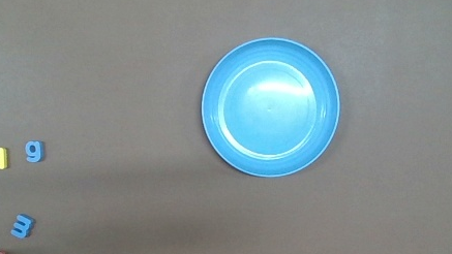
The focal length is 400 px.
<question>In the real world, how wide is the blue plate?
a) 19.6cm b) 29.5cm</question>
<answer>a</answer>
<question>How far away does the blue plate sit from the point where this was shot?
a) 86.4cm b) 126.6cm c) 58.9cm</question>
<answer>c</answer>
